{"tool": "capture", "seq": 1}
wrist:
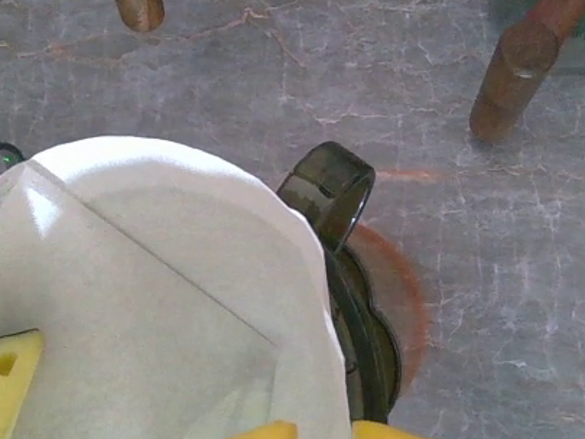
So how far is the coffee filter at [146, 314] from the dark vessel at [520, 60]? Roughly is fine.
Approx. 14 cm
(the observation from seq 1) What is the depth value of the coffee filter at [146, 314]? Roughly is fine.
Approx. 15 cm
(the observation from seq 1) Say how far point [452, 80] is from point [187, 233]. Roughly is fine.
Approx. 18 cm
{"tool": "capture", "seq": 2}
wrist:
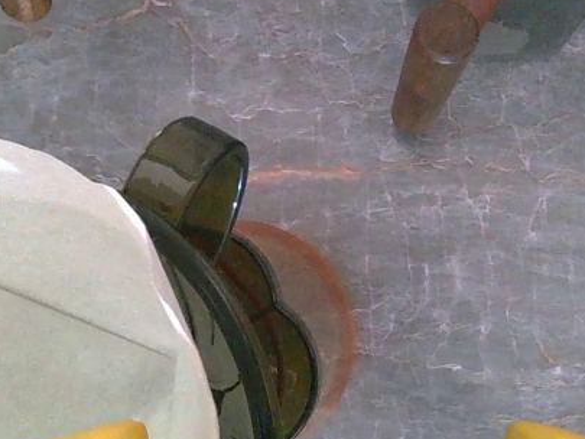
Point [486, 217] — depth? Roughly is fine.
Approx. 25 cm
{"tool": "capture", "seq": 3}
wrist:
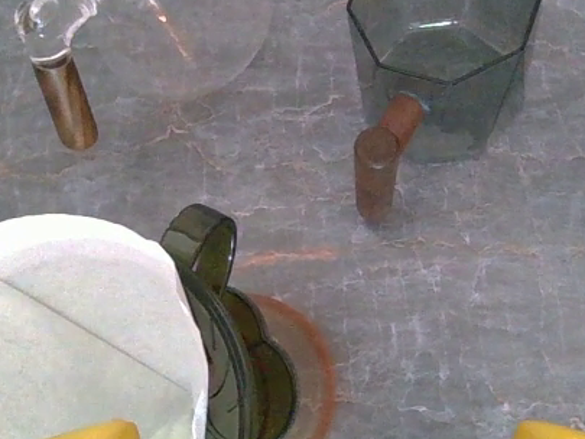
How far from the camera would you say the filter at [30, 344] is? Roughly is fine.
Approx. 16 cm
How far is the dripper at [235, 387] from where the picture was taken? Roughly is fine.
Approx. 16 cm
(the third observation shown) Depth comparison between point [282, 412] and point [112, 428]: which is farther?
Point [282, 412]
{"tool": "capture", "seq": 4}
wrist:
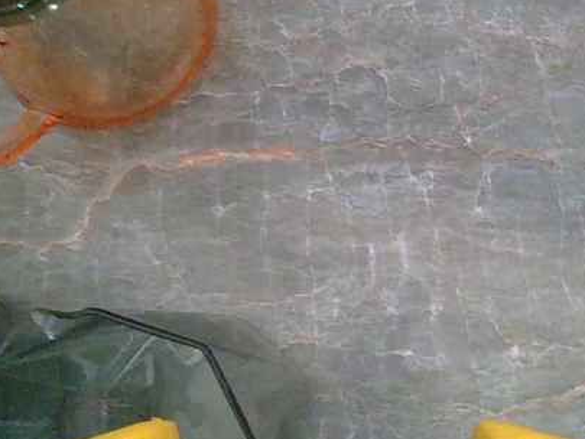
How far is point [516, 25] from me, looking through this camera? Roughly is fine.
Approx. 25 cm
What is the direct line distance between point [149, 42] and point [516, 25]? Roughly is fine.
Approx. 17 cm
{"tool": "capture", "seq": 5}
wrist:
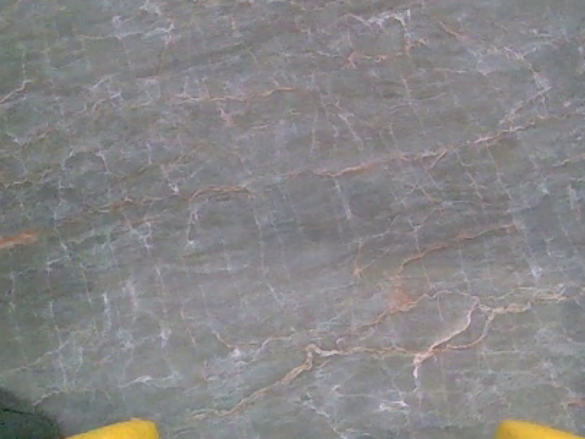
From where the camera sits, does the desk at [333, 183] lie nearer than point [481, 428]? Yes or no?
No
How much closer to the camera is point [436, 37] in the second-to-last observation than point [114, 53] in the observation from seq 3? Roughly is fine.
14 cm
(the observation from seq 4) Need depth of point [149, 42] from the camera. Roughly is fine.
Approx. 27 cm
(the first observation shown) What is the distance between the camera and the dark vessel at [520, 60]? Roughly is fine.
Approx. 18 cm
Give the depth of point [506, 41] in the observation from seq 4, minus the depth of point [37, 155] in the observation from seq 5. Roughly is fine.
-6 cm
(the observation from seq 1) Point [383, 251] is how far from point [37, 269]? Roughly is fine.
Approx. 18 cm
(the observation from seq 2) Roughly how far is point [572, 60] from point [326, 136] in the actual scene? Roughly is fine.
Approx. 11 cm
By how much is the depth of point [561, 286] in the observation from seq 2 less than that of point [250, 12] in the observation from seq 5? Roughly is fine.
10 cm
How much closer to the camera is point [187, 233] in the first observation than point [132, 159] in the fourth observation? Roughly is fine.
12 cm
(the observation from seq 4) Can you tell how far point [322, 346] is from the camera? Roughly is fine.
Approx. 23 cm
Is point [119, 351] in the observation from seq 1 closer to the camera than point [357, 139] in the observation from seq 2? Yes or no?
Yes
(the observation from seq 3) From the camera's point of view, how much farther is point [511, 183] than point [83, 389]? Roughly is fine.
Approx. 15 cm
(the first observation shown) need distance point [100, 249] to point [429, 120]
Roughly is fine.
Approx. 19 cm
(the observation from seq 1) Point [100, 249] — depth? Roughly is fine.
Approx. 14 cm
